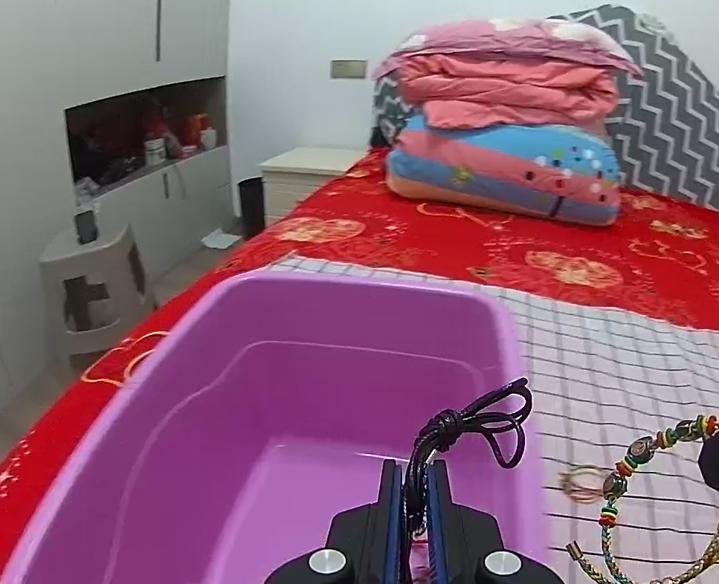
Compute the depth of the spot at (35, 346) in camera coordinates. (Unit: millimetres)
1324 millimetres

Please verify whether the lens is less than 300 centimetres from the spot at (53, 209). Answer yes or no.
Yes

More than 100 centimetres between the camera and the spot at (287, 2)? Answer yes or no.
Yes

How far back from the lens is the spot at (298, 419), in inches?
18.0 inches

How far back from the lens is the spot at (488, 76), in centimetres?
105.4 centimetres

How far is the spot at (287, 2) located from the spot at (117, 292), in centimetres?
157.2 centimetres

